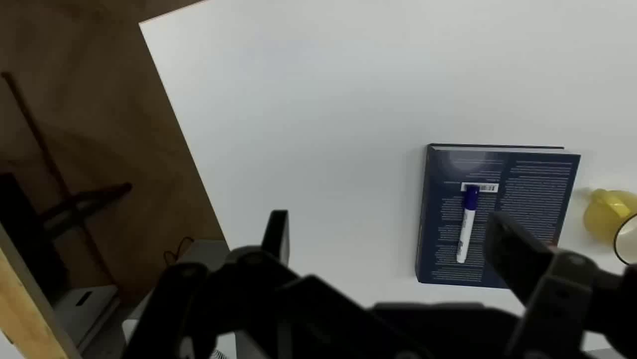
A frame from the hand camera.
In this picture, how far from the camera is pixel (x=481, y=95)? 549 mm
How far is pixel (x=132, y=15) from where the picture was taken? 1312 mm
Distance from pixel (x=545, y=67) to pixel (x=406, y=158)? 233 mm
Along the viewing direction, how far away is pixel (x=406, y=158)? 598 mm
